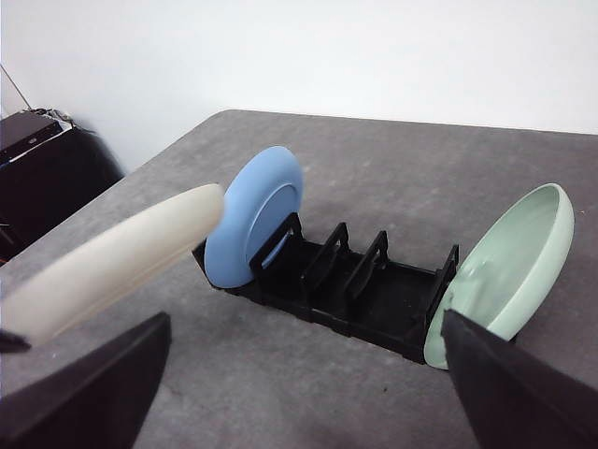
Would you say pixel 317,268 or pixel 202,412 is farther from the camera? Answer in a sentence.
Of pixel 317,268 and pixel 202,412, the more distant from the viewpoint is pixel 317,268.
Depth to pixel 163,98, please. I need it in inches. Answer in a sentence.
In this image, the depth of pixel 163,98 is roughly 50.0 inches.
which is deeper pixel 528,309 or pixel 225,433
Answer in a sentence.
Out of pixel 528,309 and pixel 225,433, the one further from the camera is pixel 225,433.
Estimate the camera's range to pixel 531,195. I need it in inches. Answer in a sentence.
The camera depth at pixel 531,195 is 16.0 inches.
